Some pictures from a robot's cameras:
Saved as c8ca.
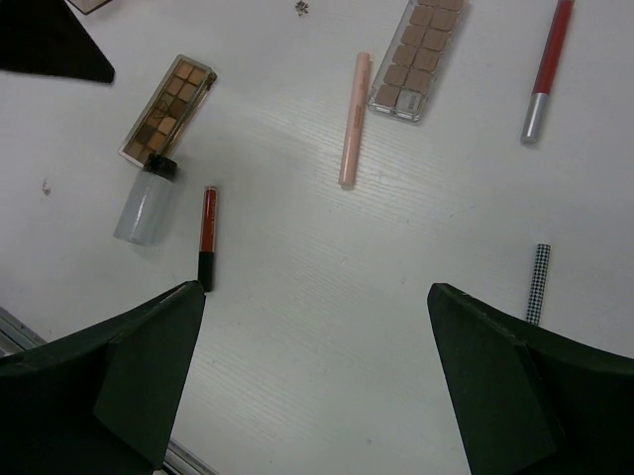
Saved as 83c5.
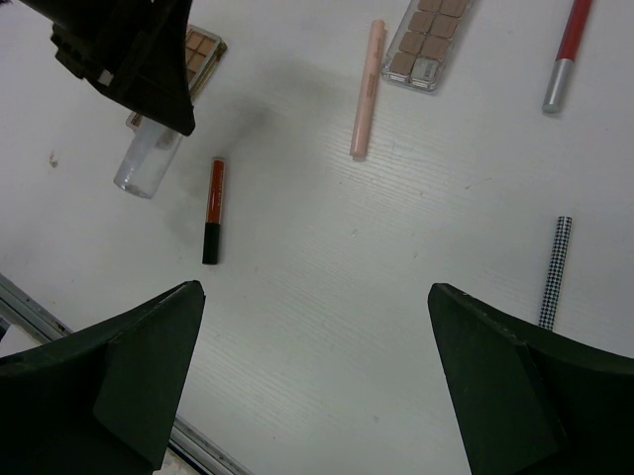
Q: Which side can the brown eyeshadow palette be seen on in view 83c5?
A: Right.
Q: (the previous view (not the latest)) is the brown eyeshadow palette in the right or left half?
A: Left.
